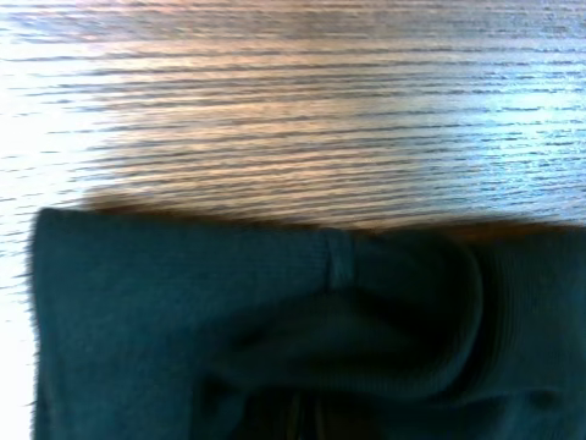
### Estimate the distance from the camera to the spot at pixel 435,246. I need it in inches. Reply in plain English.
It's 3.9 inches away.

### From the camera, how far is the spot at pixel 125,20 (inches)? Reply in plain English.
About 3.1 inches from the camera.

### Would you say the spot at pixel 322,361 sits under 2 inches away from the camera?
No.

### depth of the spot at pixel 84,110
I need it in inches. Reply in plain English.
Roughly 3.2 inches from the viewpoint.

### I want to know how far the spot at pixel 495,333 is from the camera. I need it in inches. Reply in plain English.
Approximately 3.9 inches.

### distance camera the spot at pixel 372,186
I need it in inches. Reply in plain English.
3.8 inches from the camera.

### Find the depth of the spot at pixel 410,260. I need it in inches. Reply in plain English.
Roughly 3.8 inches.

